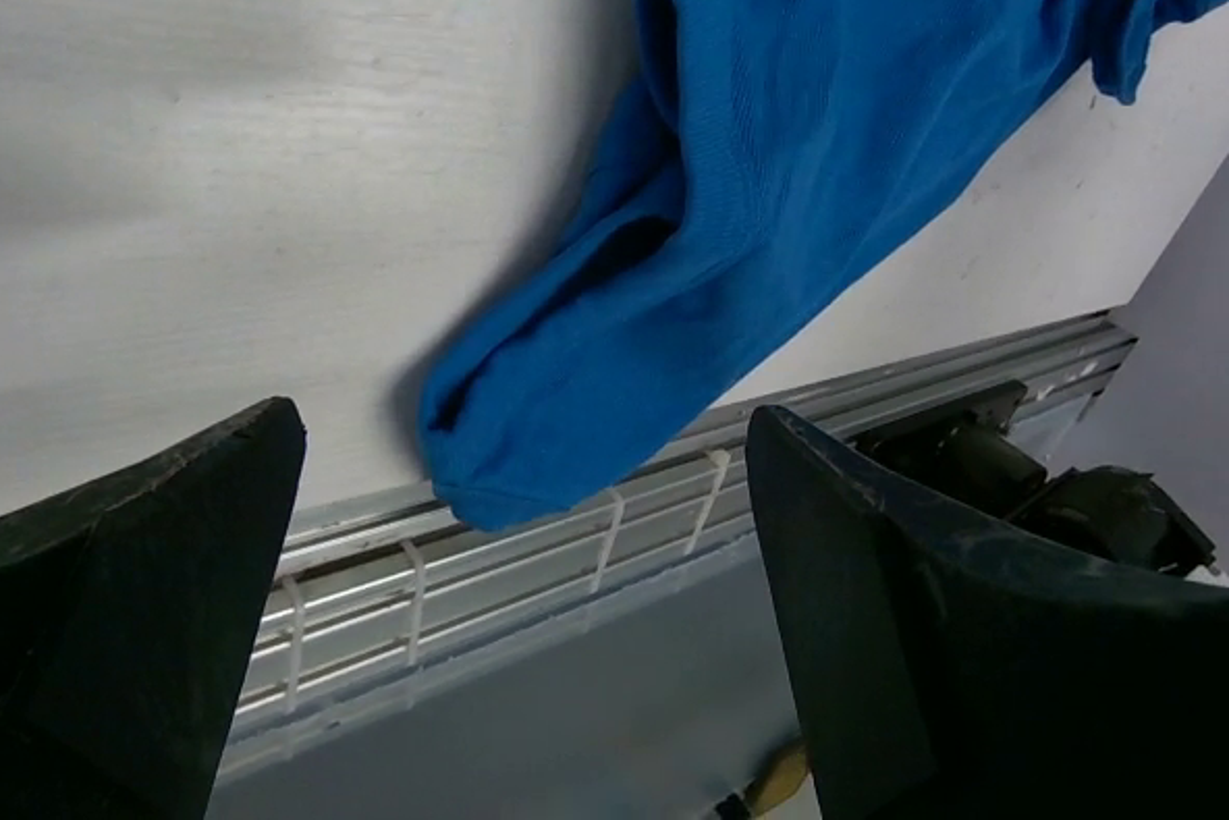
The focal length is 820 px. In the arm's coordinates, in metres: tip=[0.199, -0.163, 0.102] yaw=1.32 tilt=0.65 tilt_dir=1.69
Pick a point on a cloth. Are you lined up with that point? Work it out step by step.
Cloth: at (870, 5)
Spot straight below the gripper: (328, 221)
Gap right in the image ≈ 0.187 m
Gap up in the image ≈ 0.025 m
Image right, in the arm's axes = (cos(yaw), sin(yaw)) = (cos(1.32), sin(1.32)) = (0.248, 0.969)
Image up, in the arm's axes = (-sin(yaw), cos(yaw)) = (-0.969, 0.248)
Move = gap right * image right + gap up * image up = 0.187 * (0.248, 0.969) + 0.025 * (-0.969, 0.248) = (0.022, 0.187) m
Goal = tip + move = (0.199, -0.163) + (0.022, 0.187) = (0.221, 0.024) m
Length of the move = sqrt(0.022^2 + 0.187^2) = 0.188 m
Lined up (within 0.02 m)? 0.188 >= 0.02, so no
